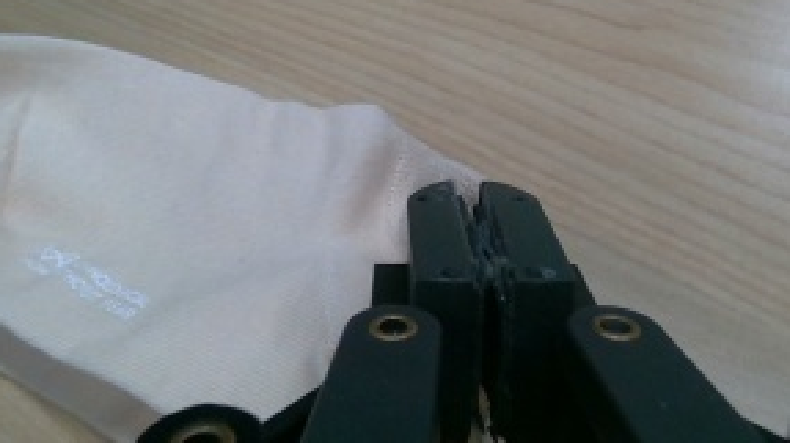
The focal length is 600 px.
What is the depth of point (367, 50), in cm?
20.6
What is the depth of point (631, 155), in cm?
17.1
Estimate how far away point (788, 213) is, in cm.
15.6
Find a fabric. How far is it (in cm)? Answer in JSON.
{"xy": [144, 218], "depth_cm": 15.8}
